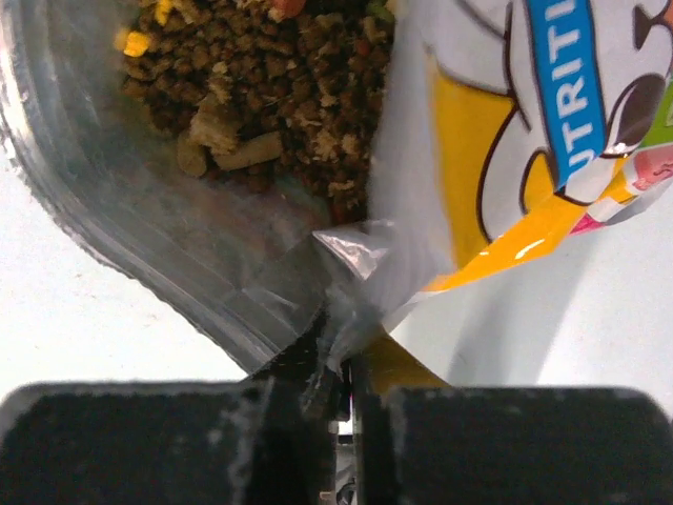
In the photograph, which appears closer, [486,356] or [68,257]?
[68,257]

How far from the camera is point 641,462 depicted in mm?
31

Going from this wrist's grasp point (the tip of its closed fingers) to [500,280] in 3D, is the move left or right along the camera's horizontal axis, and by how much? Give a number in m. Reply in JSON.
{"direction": "right", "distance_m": 0.129}

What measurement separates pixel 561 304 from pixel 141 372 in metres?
0.340

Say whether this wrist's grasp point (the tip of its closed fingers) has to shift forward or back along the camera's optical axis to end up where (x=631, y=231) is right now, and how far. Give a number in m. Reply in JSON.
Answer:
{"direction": "forward", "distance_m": 0.225}

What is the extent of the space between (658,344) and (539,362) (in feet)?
0.446

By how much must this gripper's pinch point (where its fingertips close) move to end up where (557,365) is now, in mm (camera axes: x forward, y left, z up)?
(261, -201, -87)

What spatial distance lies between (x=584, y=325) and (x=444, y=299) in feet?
0.486

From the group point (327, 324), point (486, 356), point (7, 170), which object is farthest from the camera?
point (486, 356)

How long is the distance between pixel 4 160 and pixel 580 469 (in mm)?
309

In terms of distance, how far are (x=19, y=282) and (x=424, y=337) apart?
28.3cm

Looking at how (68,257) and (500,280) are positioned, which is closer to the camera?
(68,257)

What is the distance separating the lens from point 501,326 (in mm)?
378

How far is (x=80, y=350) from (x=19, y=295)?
0.051 metres

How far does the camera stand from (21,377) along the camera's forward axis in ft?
0.986

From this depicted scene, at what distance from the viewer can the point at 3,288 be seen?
0.279m

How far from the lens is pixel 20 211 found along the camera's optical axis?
0.266 meters

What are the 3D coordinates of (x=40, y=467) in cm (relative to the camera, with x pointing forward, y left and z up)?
(3.1, 2.0, -1.5)

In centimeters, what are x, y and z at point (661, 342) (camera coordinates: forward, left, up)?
(43.2, -32.0, -8.8)

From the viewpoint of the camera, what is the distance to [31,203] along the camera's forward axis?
265 millimetres

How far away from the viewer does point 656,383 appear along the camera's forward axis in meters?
0.452

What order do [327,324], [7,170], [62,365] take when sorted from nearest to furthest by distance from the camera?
[327,324] → [7,170] → [62,365]

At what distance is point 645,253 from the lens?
0.387 metres

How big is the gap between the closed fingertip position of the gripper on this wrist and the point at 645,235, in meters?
0.350

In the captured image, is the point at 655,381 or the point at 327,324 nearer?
the point at 327,324

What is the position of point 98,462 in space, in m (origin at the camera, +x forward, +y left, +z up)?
(0.031, 0.017, -0.015)

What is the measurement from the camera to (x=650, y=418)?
33 millimetres
